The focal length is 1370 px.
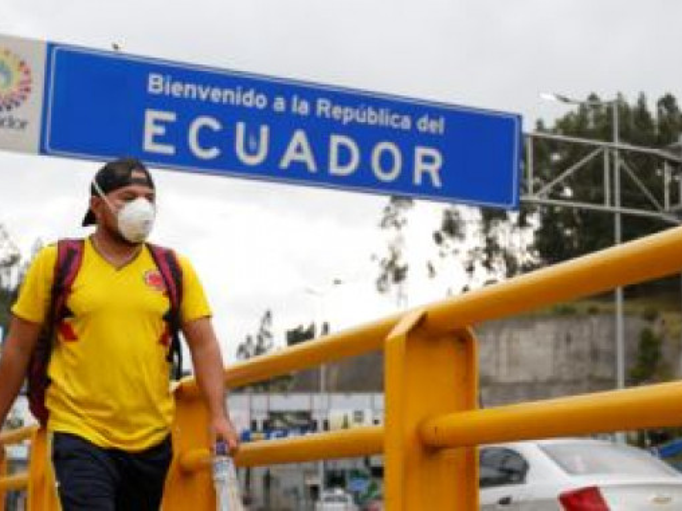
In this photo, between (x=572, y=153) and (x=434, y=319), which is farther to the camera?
(x=572, y=153)

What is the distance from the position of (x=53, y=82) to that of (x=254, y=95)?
211cm

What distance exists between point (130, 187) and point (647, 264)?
1945 mm

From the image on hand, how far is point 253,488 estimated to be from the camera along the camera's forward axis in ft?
14.1

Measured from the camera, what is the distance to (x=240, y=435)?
4499 millimetres

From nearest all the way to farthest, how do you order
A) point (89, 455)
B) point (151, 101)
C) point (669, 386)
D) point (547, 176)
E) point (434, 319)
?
point (669, 386)
point (434, 319)
point (89, 455)
point (151, 101)
point (547, 176)

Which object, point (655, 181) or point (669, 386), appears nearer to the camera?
point (669, 386)

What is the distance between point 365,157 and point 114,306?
11451mm

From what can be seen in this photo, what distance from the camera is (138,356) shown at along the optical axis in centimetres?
383

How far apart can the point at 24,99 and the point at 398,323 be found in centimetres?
1146

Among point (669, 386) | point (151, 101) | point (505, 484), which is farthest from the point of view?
point (151, 101)

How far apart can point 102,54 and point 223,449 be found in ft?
35.7

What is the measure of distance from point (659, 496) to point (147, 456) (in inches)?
258

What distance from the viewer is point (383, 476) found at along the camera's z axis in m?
3.03

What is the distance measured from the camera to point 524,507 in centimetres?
994

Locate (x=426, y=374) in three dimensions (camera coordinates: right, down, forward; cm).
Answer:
(19, 26, 299)

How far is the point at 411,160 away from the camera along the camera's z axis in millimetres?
15362

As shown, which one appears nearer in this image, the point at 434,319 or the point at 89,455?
the point at 434,319

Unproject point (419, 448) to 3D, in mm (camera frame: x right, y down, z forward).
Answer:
(168, 414, 2937)

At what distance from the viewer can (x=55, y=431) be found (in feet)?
12.5

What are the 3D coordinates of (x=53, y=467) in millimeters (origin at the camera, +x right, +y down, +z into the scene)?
(-792, 583, 3790)

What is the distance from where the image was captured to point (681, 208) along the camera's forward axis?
57.3 feet

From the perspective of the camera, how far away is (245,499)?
399 cm
